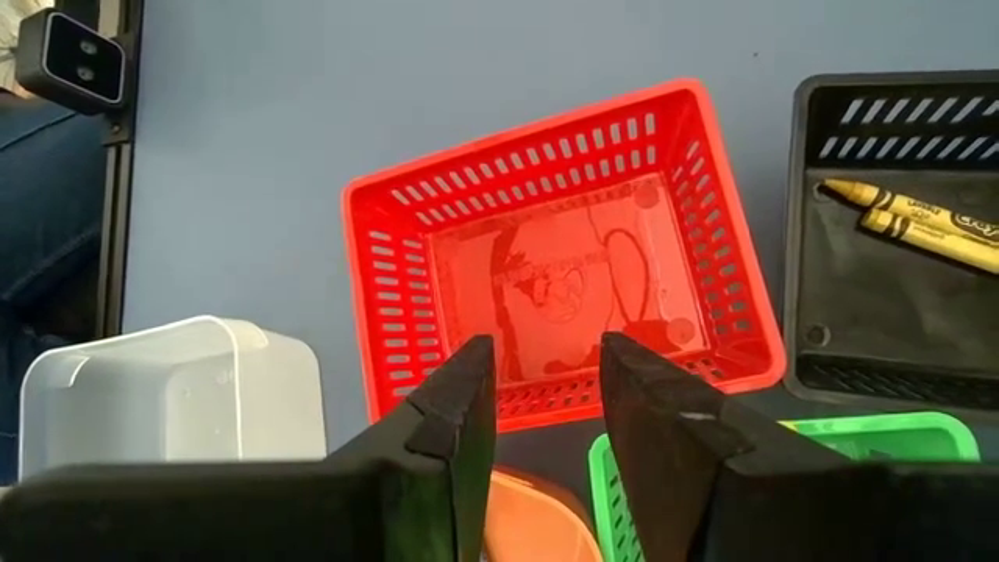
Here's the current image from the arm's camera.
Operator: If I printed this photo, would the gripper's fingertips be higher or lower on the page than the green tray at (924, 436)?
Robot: higher
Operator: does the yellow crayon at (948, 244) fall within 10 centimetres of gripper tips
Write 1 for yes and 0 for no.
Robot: 0
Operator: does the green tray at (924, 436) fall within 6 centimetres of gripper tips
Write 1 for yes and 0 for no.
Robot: 0
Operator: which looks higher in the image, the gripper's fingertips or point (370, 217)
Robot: point (370, 217)
